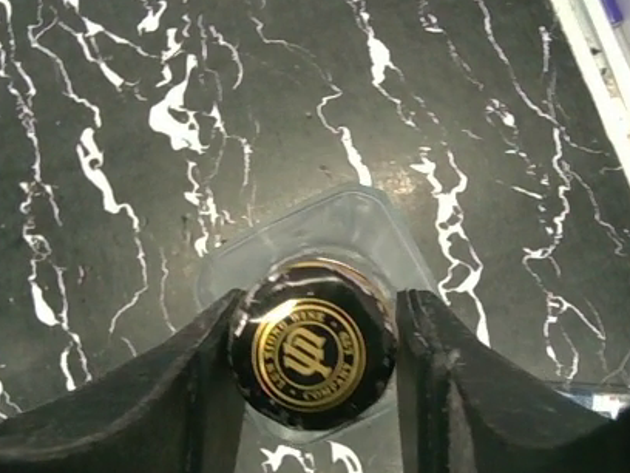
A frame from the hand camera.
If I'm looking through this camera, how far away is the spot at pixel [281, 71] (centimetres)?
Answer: 39.7 cm
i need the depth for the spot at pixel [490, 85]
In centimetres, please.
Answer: 39.1 cm
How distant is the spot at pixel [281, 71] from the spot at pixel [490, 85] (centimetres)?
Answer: 12.4 cm
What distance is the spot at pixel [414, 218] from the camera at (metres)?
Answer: 0.389 m
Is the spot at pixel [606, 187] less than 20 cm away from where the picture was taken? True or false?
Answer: false
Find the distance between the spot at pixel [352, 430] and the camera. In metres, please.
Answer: 0.385 m
